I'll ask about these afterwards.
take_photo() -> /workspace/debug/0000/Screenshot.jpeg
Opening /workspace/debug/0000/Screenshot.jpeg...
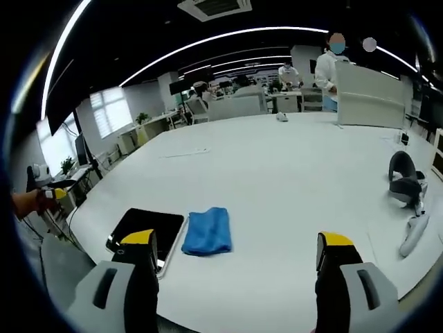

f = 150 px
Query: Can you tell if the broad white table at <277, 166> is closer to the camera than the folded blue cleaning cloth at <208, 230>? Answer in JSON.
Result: {"value": false}
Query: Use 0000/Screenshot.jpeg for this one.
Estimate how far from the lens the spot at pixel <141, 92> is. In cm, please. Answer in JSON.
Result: {"value_cm": 475}
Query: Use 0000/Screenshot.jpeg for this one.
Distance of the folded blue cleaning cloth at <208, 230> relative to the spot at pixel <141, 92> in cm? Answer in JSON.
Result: {"value_cm": 677}
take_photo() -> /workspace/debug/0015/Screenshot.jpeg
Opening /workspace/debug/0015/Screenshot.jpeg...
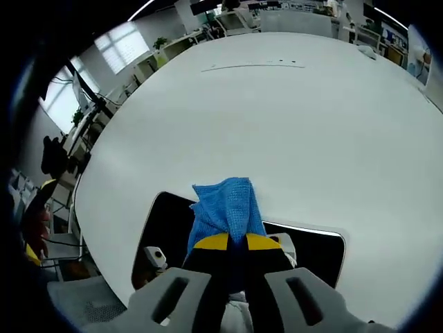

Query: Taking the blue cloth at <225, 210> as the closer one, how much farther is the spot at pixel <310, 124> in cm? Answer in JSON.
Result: {"value_cm": 7}
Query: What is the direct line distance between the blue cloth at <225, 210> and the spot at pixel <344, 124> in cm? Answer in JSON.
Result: {"value_cm": 20}
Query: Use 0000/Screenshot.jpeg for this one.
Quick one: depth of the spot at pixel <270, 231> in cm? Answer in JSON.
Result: {"value_cm": 25}
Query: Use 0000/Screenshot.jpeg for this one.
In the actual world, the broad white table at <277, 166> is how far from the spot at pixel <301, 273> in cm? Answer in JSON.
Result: {"value_cm": 32}
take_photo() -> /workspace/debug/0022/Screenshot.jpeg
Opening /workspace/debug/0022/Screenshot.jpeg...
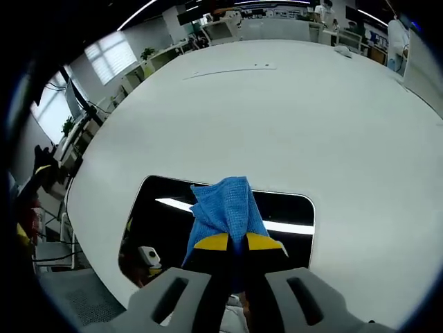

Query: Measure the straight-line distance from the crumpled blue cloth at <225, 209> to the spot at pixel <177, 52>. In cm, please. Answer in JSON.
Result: {"value_cm": 476}
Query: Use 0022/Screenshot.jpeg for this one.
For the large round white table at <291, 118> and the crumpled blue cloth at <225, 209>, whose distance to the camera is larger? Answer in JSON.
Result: {"value": "large round white table"}
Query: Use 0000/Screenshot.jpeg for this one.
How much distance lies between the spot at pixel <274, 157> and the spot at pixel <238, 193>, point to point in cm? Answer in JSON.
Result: {"value_cm": 20}
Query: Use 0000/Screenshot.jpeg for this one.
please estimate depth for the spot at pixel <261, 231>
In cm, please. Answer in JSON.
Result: {"value_cm": 26}
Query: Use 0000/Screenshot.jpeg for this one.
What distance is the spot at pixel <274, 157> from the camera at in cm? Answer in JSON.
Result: {"value_cm": 48}
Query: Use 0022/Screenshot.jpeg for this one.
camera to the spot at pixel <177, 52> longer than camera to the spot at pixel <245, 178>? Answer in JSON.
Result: {"value": true}
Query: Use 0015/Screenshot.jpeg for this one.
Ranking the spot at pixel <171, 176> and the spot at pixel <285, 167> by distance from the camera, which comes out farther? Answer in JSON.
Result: {"value": "spot at pixel <171, 176>"}
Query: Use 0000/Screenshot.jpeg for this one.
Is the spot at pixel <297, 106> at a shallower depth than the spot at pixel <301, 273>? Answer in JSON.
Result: {"value": false}
